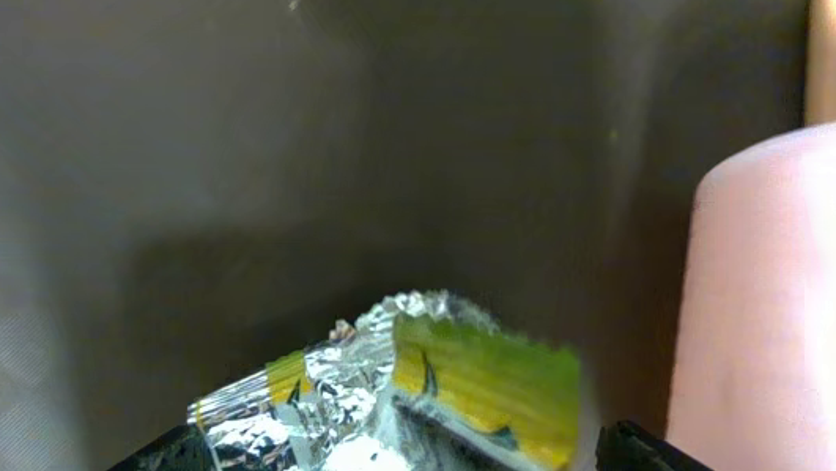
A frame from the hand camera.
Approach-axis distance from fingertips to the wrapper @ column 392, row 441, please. roughly 0.012 meters
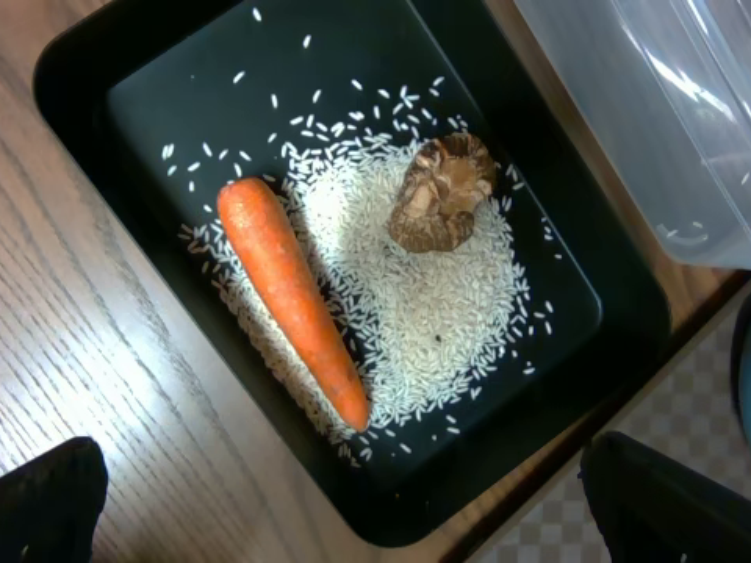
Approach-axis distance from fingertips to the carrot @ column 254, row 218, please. roughly 0.144 meters
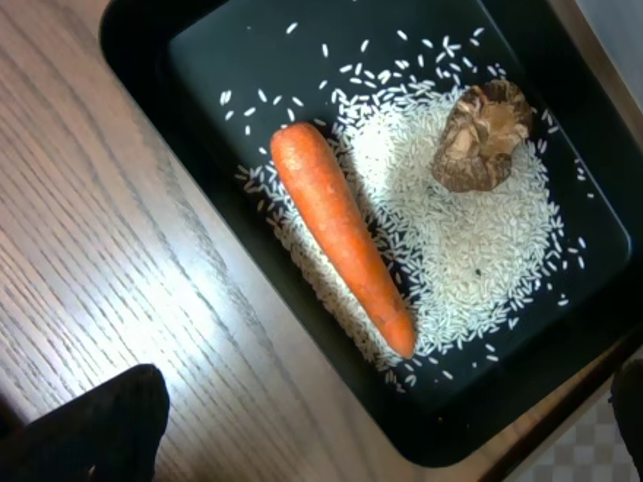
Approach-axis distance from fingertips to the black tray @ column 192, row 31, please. roughly 0.193 meters
